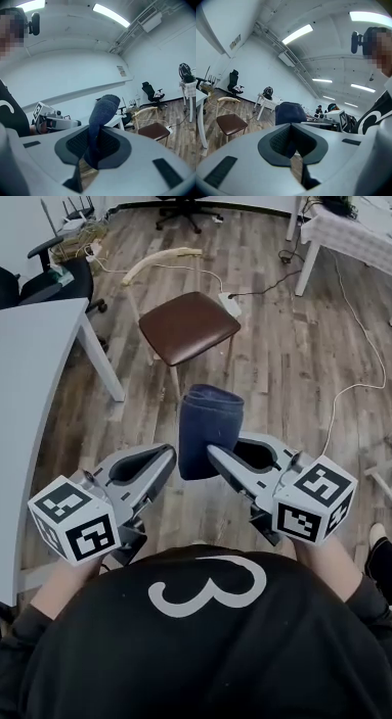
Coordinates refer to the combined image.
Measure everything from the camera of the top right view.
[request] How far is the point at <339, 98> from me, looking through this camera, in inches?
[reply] 203.8 inches
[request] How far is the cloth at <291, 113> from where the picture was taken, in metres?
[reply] 0.153 metres
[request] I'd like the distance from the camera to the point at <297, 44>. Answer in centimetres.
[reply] 209.6 centimetres
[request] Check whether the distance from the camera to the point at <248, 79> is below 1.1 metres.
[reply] no
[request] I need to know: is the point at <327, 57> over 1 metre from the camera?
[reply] yes
